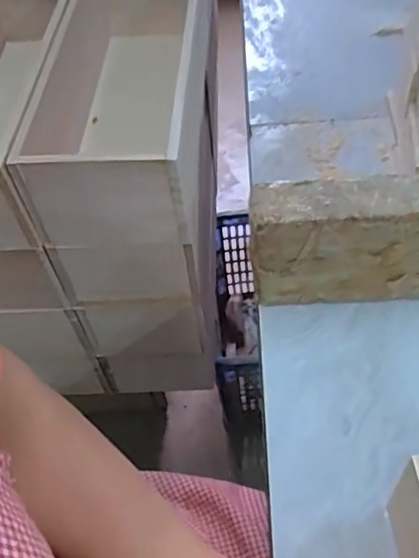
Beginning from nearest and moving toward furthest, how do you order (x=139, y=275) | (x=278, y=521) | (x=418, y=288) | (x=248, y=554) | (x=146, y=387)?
(x=278, y=521)
(x=248, y=554)
(x=418, y=288)
(x=139, y=275)
(x=146, y=387)

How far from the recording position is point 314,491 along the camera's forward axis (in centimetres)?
37.3

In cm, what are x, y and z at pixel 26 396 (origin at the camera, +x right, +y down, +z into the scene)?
(-10.2, 6.6, 31.7)

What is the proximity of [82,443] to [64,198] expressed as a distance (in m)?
0.195

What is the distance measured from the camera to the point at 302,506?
367 millimetres

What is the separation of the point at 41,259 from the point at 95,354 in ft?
0.557

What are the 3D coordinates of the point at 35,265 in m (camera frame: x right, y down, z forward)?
(-0.152, -0.012, 0.501)

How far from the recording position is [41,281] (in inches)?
20.46

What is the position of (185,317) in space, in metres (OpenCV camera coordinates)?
(-0.024, 0.039, 0.576)

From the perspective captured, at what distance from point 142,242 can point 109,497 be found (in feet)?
0.744

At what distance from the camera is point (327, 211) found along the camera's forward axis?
39.3cm

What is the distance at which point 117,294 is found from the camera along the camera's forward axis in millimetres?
539

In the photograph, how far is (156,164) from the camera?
41.2 cm

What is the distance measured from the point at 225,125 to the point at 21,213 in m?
1.360

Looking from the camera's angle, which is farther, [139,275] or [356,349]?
[139,275]

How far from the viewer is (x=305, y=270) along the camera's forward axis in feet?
1.418

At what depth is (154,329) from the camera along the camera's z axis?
23.29 inches

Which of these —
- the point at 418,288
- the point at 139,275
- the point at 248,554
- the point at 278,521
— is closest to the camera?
the point at 278,521

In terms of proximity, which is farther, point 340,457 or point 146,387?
point 146,387

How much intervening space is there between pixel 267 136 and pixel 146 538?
0.444 m

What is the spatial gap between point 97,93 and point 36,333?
0.291 m

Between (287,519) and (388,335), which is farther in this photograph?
(388,335)

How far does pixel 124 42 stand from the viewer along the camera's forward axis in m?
0.695
